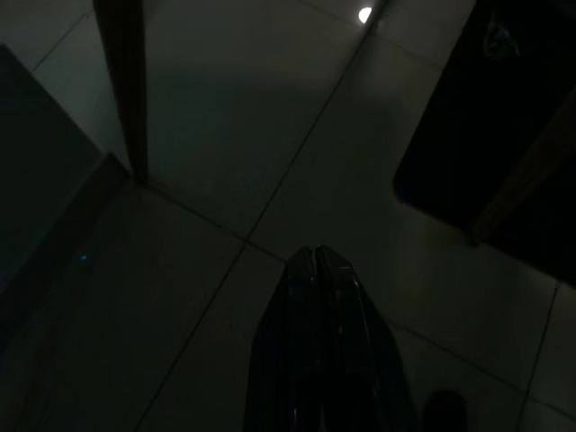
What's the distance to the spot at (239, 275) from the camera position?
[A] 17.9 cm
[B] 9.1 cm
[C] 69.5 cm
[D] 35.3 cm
[C]
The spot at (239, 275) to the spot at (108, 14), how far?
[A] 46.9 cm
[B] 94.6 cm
[A]
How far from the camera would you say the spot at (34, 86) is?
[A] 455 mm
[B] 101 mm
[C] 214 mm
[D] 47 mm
[A]
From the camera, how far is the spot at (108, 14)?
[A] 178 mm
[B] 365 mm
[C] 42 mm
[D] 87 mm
[B]
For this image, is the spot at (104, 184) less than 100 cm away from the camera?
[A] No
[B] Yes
[B]
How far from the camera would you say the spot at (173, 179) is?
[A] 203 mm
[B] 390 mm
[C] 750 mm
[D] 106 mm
[C]
